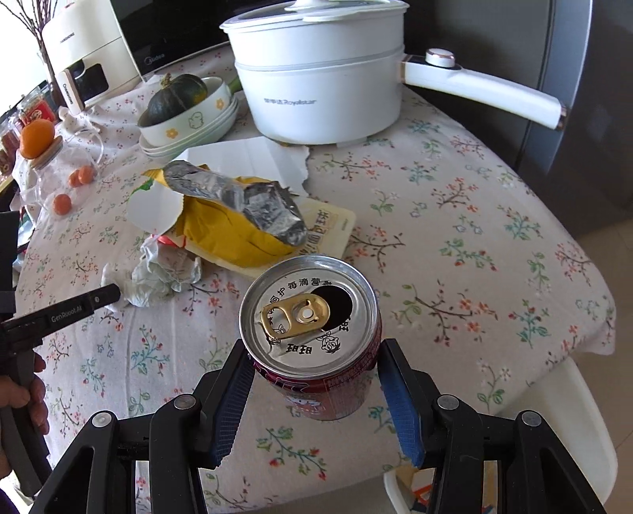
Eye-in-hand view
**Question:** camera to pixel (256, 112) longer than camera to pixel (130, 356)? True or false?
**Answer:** True.

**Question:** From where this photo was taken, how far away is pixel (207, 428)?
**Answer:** Approx. 0.067 m.

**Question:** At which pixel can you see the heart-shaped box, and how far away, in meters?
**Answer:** No heart-shaped box in this image.

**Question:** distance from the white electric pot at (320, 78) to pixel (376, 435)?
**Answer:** Approx. 0.328 m.

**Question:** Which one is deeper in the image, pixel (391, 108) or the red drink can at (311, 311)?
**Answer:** Pixel (391, 108).

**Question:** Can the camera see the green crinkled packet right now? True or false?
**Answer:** False.

